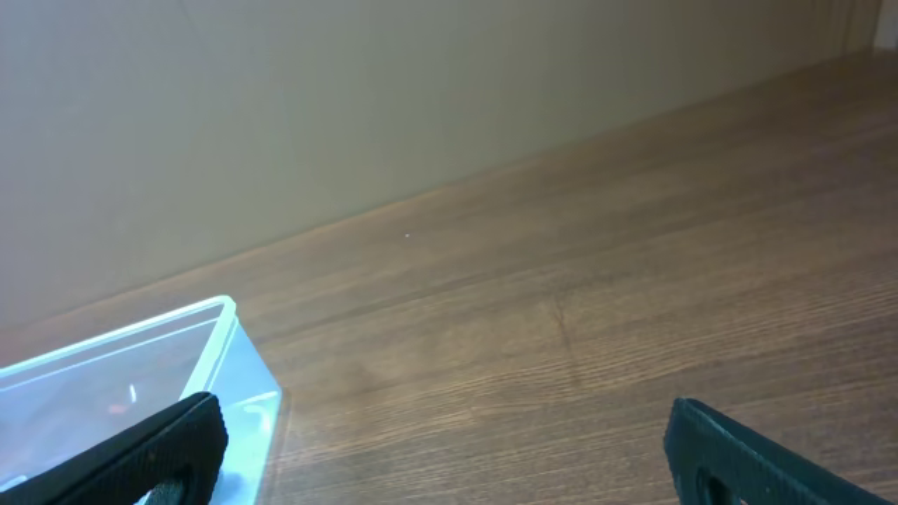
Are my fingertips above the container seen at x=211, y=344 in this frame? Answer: No.
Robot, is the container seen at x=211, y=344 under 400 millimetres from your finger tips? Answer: Yes.
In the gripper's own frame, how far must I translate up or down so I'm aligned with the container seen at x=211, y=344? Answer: Down by 107 millimetres.
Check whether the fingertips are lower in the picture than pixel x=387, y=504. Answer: No.
